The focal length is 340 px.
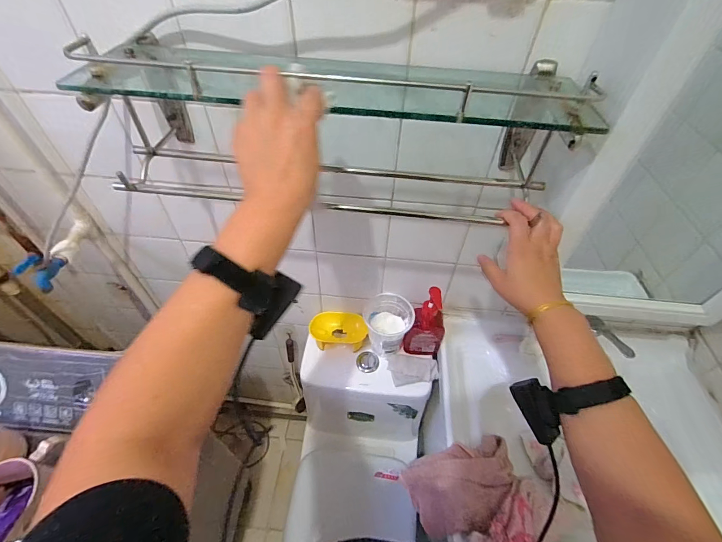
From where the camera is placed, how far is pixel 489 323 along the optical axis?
93.3 cm

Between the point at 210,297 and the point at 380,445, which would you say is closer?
the point at 210,297

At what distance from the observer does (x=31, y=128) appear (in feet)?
1.98

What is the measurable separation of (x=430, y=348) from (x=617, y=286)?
0.66m

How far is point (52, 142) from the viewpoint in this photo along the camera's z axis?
620mm

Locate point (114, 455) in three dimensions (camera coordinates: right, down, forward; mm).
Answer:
(-161, 120, 224)

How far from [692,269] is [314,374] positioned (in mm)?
1026

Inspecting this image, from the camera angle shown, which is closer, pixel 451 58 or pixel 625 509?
pixel 625 509

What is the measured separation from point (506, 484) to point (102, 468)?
725 millimetres

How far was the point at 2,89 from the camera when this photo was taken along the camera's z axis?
0.55 metres

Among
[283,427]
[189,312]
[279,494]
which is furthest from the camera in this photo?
[283,427]

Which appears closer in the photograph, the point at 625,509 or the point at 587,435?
the point at 625,509

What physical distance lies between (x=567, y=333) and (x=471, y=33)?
390mm

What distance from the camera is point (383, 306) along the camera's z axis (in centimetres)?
87.0

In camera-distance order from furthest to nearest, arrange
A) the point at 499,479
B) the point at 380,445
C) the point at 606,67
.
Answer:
the point at 380,445
the point at 499,479
the point at 606,67

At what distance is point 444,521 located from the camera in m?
0.64

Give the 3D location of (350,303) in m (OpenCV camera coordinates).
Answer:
(-0.029, 0.088, 0.931)

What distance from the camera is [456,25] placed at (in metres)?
0.43

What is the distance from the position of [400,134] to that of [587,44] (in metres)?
0.26

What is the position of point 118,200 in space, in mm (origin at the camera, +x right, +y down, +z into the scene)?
(-498, -145, 704)

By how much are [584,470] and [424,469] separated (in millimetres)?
404

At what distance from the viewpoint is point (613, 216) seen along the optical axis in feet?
3.74

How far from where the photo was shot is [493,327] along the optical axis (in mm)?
926
